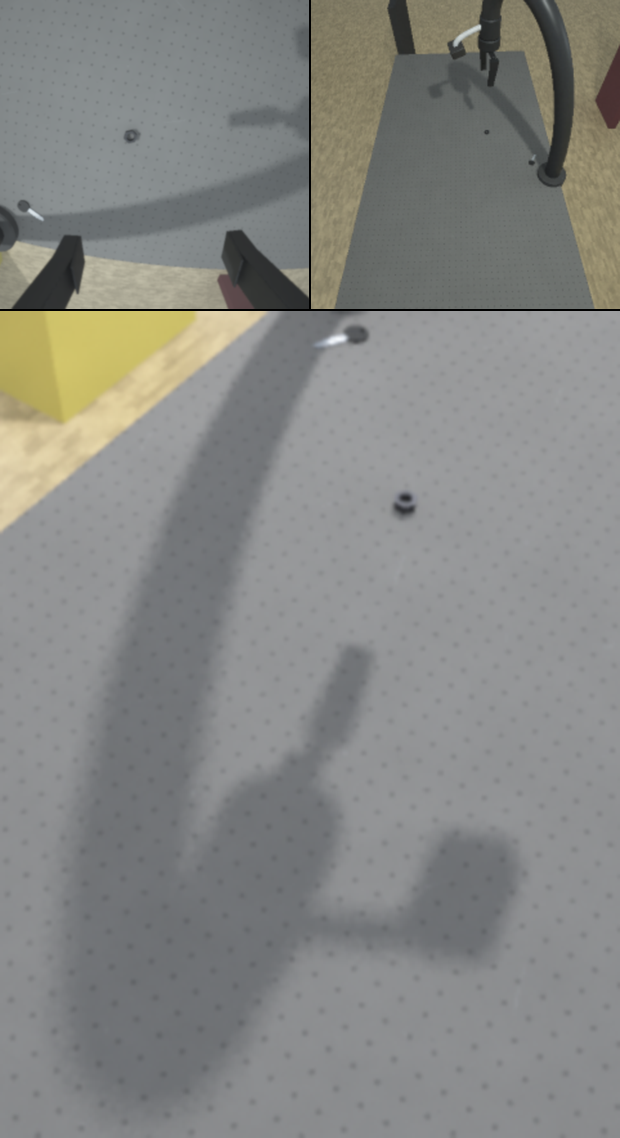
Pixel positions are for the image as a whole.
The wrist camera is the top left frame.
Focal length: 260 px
Question: how far away is the key at pixel (27,208) from the camera in this shot
I need it in inches.
Answer: 14.8

Question: Which one is farther, camera-wise: the point at (152,292) or the point at (154,130)?
Answer: point at (152,292)

Question: Tell me how far it is between the key at pixel (27,208) and the nut at pixel (129,132). I need it in inches.
Answer: 8.1

Question: For this image, is the nut at pixel (129,132) less than 30 inches away from the camera?
Answer: Yes.

Question: Distance, the point at (161,178) to the point at (154,130)? I need it in inches.
Answer: 2.8

Question: Could you estimate how far the point at (14,117) is from the camera? I need it in inches.
Answer: 13.1

Question: Do you think the point at (59,9) or the point at (273,78) is closer to the camera?
Answer: point at (59,9)

Question: Can you tell how far the point at (161,178) is from the camera? I need it in inches.
Answer: 15.1

